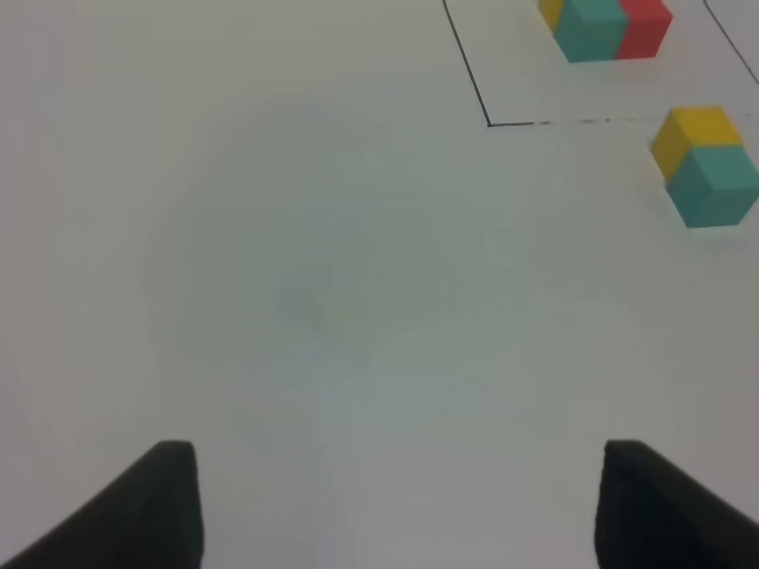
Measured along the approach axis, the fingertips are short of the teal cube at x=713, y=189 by 34.1 centimetres.
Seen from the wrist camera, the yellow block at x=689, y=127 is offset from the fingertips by 20.3 centimetres right.
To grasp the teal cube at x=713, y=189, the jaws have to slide right.
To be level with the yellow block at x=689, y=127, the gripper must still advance 38.9 centimetres.
